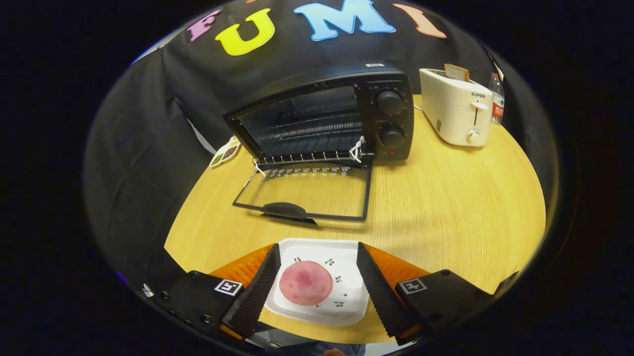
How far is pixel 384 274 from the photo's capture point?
0.277 ft

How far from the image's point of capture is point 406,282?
6.4cm

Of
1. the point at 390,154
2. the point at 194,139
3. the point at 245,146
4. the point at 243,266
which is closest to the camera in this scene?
the point at 243,266

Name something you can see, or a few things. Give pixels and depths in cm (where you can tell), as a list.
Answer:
- wire rack [312, 158]
- cream pop-up toaster [453, 111]
- round pink slice [305, 283]: 17.2 cm
- plastic bottle [497, 99]
- toaster oven door [304, 193]: 31.0 cm
- wooden table [445, 207]: 19.7 cm

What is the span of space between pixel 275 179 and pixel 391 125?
0.904ft

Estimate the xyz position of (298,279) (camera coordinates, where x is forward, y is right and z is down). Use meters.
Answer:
(0.178, -0.030, 0.144)

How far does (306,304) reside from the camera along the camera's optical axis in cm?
15.3

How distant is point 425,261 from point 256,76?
0.886 m

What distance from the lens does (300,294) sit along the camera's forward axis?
0.162m

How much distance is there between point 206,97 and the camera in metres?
0.587

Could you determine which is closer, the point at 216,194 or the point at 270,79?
the point at 216,194

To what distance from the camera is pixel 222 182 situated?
45.7cm

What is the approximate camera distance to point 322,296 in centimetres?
15.8

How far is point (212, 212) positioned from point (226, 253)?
17.0 centimetres

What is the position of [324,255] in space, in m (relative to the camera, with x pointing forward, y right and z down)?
(0.218, 0.005, 0.121)

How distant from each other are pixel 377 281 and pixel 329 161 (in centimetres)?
23.1

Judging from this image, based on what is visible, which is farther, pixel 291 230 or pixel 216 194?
pixel 216 194

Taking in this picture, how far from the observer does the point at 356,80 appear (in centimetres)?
16.2
